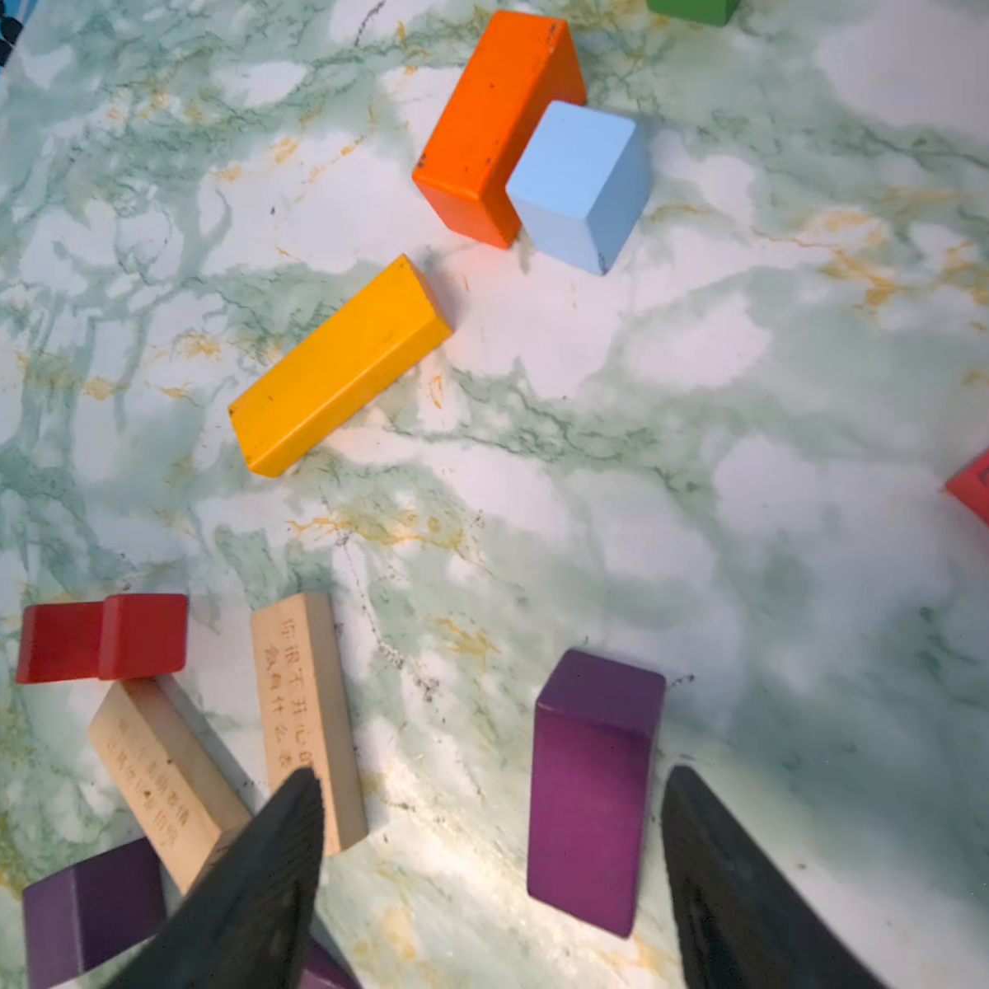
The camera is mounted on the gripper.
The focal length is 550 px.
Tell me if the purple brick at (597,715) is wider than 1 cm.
Yes
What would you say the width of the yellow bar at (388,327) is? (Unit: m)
0.031
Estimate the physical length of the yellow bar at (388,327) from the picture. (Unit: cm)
8.8
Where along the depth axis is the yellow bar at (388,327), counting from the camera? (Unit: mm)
192
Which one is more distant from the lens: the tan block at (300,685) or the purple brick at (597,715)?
tan block
